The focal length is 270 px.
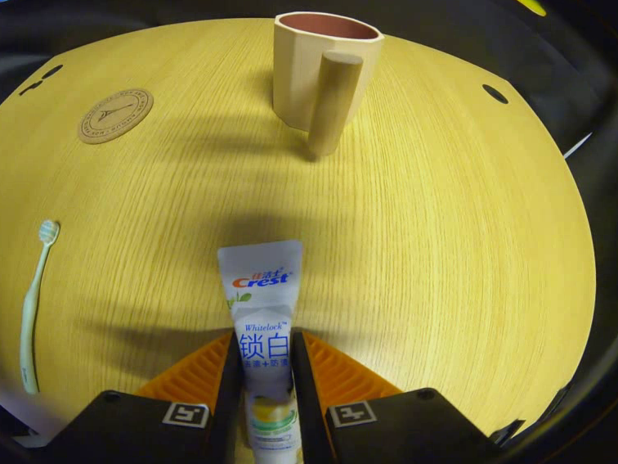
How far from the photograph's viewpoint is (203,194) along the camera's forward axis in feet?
0.57

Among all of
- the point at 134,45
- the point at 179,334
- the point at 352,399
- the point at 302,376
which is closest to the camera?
the point at 352,399

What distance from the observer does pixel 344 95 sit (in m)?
0.12

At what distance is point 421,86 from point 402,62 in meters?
0.07

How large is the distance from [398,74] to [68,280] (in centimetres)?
43.1

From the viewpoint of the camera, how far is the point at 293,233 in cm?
17.2

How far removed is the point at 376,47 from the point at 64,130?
33.3 cm

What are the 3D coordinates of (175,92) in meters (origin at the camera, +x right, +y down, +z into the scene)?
(-0.134, -0.167, 0.213)

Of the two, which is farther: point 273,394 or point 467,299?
point 467,299

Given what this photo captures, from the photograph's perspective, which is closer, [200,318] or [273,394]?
[273,394]

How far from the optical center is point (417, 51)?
32.2 cm

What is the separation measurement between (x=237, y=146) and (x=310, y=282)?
13.1cm

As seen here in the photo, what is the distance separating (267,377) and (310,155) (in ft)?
0.57

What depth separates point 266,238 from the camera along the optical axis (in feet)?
0.55

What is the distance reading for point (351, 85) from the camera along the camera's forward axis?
0.392ft

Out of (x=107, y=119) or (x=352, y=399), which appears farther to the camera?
(x=107, y=119)

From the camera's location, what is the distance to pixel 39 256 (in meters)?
0.13

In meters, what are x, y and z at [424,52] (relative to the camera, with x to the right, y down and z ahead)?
(0.225, -0.346, 0.326)

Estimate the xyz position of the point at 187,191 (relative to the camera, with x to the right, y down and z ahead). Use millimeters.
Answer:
(-87, -33, 173)

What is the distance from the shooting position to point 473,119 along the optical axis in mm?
260

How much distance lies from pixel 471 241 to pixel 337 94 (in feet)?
0.54

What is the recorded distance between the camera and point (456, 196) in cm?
20.4

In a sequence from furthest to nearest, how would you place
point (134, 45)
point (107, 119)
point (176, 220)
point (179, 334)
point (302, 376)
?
point (134, 45) → point (107, 119) → point (176, 220) → point (179, 334) → point (302, 376)
